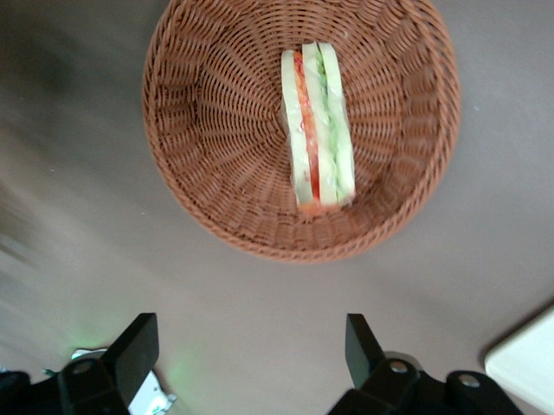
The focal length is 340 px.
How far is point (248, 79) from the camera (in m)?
0.338
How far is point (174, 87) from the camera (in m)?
0.336
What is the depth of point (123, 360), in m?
0.116
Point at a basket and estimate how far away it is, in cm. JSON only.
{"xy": [216, 130], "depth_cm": 36.9}
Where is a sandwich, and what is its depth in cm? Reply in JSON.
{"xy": [318, 130], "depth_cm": 26.9}
